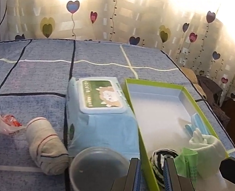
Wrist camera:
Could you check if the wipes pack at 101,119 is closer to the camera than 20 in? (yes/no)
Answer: Yes
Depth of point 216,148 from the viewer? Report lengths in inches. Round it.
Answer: About 8 in.
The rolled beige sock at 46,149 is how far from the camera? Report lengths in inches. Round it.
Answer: I'd estimate 8 in.
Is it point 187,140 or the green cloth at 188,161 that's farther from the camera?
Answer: Point 187,140 is the farther one.
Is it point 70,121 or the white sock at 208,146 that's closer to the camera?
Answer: The closer one is the white sock at 208,146.
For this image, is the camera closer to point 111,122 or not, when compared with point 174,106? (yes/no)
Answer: Yes
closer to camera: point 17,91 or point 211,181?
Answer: The nearer one is point 211,181.
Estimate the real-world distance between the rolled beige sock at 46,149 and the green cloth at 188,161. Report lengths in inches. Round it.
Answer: Roughly 7 in.
